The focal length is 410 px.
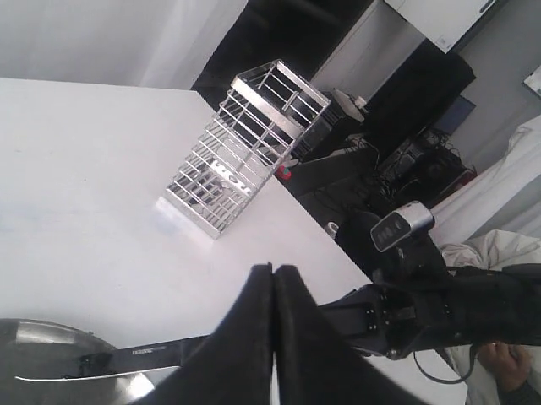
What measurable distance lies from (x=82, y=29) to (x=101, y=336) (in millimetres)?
461

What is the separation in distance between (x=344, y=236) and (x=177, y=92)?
53.3 centimetres

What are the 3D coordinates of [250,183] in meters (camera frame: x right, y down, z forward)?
(-0.030, 0.000, 0.690)

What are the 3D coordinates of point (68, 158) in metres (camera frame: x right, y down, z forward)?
(-0.250, -0.032, 0.525)

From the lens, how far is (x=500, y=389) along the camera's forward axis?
3.087 ft

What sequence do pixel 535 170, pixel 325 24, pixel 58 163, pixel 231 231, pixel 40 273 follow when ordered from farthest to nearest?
pixel 325 24
pixel 535 170
pixel 231 231
pixel 58 163
pixel 40 273

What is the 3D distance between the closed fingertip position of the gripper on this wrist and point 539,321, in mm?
271

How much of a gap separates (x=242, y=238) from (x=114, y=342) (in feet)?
0.86

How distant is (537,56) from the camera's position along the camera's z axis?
281.3cm

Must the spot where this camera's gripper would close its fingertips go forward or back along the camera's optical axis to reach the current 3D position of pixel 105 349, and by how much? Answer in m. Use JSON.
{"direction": "forward", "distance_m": 0.244}

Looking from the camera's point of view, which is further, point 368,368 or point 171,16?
point 171,16

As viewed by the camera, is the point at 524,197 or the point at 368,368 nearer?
the point at 368,368

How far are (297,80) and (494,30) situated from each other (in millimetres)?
2880

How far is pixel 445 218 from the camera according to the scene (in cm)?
195.9

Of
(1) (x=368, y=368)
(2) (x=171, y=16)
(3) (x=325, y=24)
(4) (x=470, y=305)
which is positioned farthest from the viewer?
(3) (x=325, y=24)

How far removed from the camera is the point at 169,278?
47.7 centimetres

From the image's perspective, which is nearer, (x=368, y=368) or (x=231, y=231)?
(x=368, y=368)

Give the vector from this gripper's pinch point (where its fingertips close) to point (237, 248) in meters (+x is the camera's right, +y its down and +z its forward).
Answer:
(-0.047, 0.060, 0.471)

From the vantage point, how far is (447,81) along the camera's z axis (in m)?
2.93

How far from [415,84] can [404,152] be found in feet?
1.73

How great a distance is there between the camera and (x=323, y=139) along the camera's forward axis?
8.257ft

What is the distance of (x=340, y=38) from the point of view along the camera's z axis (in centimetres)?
235.0

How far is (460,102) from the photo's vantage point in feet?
10.05

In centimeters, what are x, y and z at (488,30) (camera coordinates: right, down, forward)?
(150.7, -105.3, 289.0)

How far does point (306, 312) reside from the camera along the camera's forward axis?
0.09 metres

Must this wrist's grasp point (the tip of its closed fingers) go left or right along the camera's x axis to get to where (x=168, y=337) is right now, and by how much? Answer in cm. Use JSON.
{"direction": "left", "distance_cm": 10.2}

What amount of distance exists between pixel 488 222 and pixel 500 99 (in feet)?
5.13
